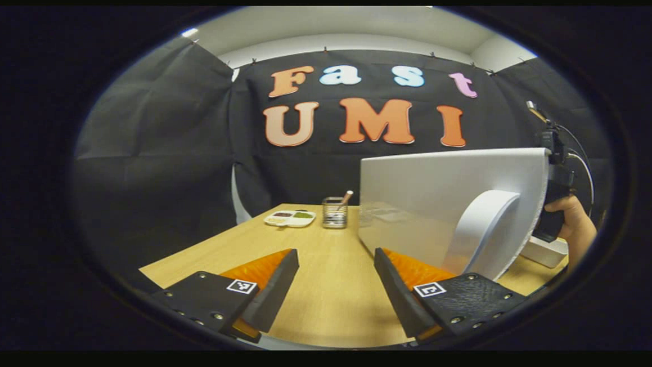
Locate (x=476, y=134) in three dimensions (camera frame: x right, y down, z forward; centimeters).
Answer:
(91.8, -34.0, 77.9)

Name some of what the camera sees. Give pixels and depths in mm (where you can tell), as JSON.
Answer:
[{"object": "wire cup", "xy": [335, 213]}, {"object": "door", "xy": [453, 201], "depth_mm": 127}, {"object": "small divided dish", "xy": [289, 218], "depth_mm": 600}]

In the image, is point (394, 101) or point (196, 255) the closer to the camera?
point (196, 255)

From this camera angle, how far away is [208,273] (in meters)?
0.079

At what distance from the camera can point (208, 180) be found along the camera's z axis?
2.663 ft

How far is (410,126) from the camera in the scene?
32.61 inches

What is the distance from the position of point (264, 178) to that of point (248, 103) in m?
0.595

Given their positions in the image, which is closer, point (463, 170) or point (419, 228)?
point (463, 170)

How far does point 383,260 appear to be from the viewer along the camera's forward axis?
0.123m

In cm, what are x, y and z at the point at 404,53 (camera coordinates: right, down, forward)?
(51.9, -101.3, 82.6)

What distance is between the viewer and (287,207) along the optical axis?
2.634ft

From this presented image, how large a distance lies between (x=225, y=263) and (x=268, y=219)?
0.300 meters

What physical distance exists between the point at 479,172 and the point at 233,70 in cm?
170.4

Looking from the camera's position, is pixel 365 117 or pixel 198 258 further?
pixel 365 117

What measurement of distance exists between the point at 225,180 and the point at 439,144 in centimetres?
122.8

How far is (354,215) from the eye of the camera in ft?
2.213

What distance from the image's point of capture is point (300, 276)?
0.275m

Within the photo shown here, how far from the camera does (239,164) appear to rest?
1020 mm
